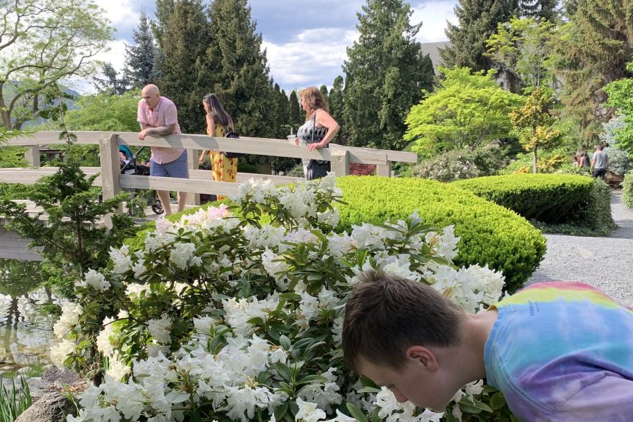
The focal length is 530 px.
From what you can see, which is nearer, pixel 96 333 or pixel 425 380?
pixel 425 380

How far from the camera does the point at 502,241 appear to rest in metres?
3.92

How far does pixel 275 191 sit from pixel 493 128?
1890cm

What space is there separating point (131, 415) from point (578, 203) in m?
11.4

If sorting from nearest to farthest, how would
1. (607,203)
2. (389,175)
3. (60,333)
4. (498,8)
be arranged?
(60,333), (389,175), (607,203), (498,8)

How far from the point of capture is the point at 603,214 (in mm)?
10916

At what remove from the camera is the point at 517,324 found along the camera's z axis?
1135mm

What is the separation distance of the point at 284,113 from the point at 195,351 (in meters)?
22.5

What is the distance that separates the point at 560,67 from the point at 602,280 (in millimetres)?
23248

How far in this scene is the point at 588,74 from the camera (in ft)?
80.2

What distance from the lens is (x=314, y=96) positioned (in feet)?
20.0

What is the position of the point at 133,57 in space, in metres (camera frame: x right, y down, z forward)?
(-10.50, -8.77, 30.74)

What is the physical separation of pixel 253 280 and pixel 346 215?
185 cm

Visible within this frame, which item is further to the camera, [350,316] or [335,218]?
[335,218]

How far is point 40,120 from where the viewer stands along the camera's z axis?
78.7 feet

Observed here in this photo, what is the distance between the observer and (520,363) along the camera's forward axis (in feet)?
3.47

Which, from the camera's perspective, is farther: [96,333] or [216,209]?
[216,209]

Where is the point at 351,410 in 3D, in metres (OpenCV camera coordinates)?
(0.09, 0.50, 1.32)

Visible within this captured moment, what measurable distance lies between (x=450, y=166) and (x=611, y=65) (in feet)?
52.3

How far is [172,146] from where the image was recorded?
7.02 metres

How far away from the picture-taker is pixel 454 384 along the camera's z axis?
47.5 inches

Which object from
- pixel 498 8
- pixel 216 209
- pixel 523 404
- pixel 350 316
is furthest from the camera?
pixel 498 8

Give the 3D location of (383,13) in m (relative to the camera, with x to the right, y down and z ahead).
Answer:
(3.19, -9.41, 25.80)
